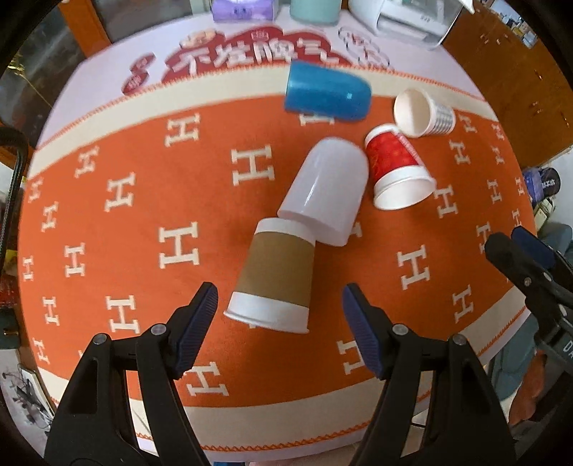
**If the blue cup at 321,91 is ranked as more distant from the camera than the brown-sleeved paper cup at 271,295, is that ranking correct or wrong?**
correct

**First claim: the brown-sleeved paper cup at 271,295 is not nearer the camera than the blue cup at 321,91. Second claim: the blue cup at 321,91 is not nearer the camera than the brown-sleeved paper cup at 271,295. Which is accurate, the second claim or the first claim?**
the second claim

